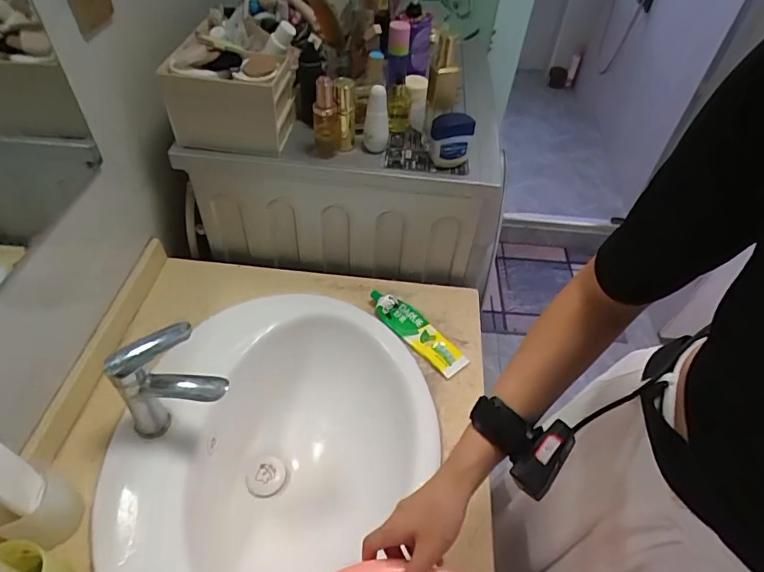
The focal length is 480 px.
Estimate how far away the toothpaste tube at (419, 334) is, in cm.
83.8
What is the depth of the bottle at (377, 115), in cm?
79.2
